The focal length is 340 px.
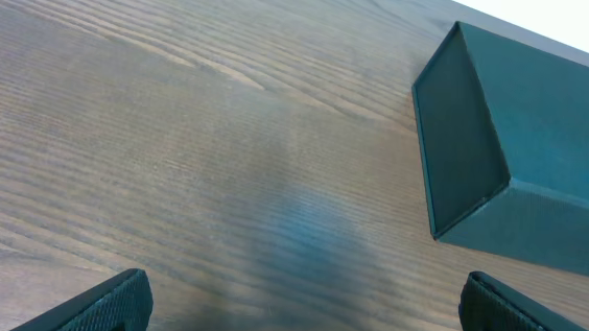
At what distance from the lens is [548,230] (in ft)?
0.737

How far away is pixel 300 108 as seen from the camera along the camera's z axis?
303 mm

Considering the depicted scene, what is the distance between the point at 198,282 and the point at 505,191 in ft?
0.617

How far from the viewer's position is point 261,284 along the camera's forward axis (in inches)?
8.05

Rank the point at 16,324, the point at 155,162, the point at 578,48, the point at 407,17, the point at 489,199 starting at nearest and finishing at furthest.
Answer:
the point at 16,324 → the point at 489,199 → the point at 155,162 → the point at 407,17 → the point at 578,48

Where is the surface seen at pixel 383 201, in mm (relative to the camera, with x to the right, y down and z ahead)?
(70, 28, 265)

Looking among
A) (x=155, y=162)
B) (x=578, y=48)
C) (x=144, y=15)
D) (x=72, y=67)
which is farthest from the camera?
(x=578, y=48)

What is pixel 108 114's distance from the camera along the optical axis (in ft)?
0.813

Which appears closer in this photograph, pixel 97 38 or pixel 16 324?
pixel 16 324

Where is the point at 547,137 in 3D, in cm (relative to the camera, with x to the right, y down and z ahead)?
(17.5, -1.9, 22.7)

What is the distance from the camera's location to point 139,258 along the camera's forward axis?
19.6 centimetres

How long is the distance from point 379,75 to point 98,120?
26.8 cm

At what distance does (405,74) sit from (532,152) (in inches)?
7.62

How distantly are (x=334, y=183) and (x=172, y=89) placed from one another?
0.494 ft

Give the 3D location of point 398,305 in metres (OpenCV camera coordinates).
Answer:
(0.068, 0.091, 0.218)

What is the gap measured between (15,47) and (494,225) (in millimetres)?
374

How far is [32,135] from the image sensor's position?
0.735 feet

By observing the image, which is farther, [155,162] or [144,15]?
[144,15]

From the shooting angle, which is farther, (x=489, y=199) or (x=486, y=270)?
(x=486, y=270)

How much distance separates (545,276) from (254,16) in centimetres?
36.6

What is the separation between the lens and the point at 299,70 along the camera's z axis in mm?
334

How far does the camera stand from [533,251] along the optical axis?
9.83 inches

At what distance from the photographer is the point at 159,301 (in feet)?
0.608
